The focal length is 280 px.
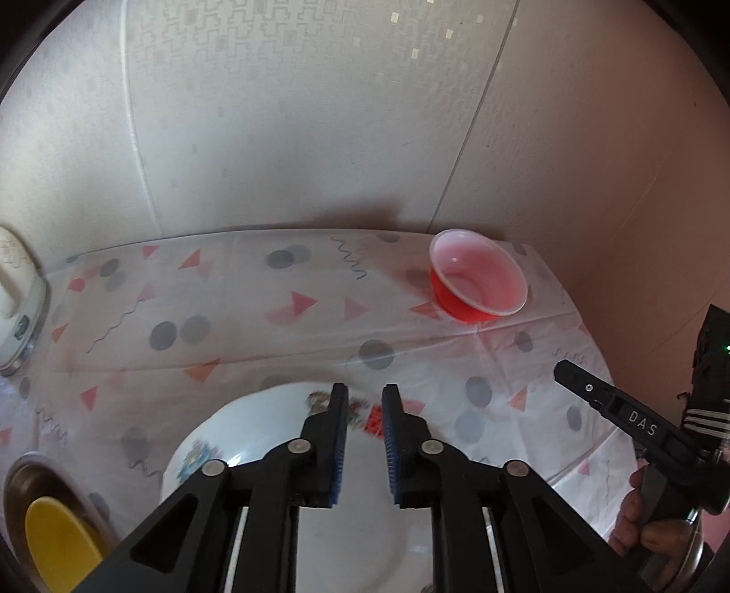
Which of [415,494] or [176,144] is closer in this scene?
[415,494]

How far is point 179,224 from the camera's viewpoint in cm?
28.1

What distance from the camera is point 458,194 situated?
0.374 metres

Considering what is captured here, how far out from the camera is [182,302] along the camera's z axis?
237 mm

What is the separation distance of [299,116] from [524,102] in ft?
0.959

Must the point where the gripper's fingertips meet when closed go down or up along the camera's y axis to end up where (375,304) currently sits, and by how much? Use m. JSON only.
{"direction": "up", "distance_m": 0.049}

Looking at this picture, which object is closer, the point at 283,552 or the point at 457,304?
the point at 283,552

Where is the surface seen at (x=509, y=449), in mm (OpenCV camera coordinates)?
(137, 123, 217)

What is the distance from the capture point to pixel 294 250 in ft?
0.991

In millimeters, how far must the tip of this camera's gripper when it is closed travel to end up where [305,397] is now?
57

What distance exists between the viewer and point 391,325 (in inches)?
10.63

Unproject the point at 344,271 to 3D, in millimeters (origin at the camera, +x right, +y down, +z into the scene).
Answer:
(-20, -51, 298)

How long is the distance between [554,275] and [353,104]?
0.392 m

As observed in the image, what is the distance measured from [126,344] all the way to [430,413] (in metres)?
0.293

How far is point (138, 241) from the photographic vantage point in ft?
0.889

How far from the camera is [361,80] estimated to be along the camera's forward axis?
20.7 centimetres

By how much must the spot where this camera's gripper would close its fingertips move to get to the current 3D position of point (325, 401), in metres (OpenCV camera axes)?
(-0.024, 0.019, 0.044)

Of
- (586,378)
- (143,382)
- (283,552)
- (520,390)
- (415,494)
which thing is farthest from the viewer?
(520,390)

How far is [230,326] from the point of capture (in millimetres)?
236

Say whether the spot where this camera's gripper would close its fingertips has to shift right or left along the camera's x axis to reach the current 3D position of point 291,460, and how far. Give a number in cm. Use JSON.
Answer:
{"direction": "left", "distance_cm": 2.1}

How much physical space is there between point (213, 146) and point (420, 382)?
31.4 cm

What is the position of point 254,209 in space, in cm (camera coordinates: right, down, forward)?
(-13.3, -13.4, 30.7)

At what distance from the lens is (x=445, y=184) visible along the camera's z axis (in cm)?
35.2

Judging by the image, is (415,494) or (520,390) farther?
(520,390)

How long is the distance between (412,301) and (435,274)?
0.043 meters

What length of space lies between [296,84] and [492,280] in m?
0.304

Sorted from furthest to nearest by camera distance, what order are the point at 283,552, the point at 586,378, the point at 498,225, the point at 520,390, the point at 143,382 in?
the point at 498,225, the point at 520,390, the point at 143,382, the point at 586,378, the point at 283,552
